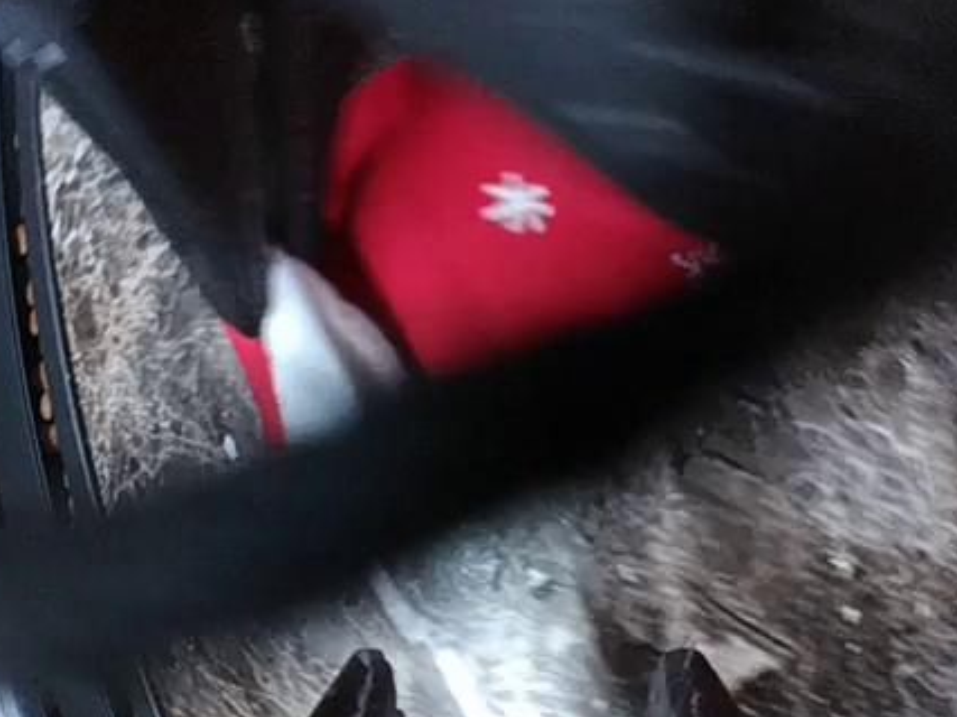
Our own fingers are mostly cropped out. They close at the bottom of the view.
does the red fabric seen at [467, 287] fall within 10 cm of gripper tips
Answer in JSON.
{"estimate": true}

